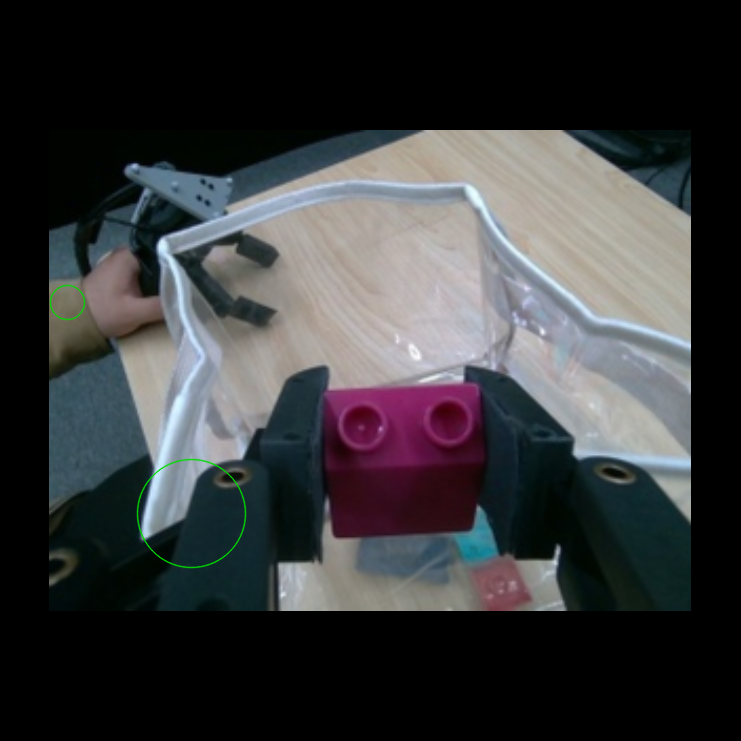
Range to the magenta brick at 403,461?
roughly 8.8 cm
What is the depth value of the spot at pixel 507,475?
roughly 8.0 cm
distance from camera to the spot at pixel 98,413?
roughly 109.7 cm
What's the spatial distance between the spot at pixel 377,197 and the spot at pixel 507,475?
roughly 21.2 cm
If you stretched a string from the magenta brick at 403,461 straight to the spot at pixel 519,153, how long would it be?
roughly 57.4 cm
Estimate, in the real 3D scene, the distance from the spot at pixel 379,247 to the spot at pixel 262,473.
roughly 43.2 cm
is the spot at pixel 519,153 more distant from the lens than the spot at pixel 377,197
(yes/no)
yes
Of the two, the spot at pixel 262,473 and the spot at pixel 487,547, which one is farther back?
the spot at pixel 487,547
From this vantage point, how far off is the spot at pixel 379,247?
roughly 47.4 cm
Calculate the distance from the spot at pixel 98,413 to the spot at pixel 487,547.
roughly 110.8 cm
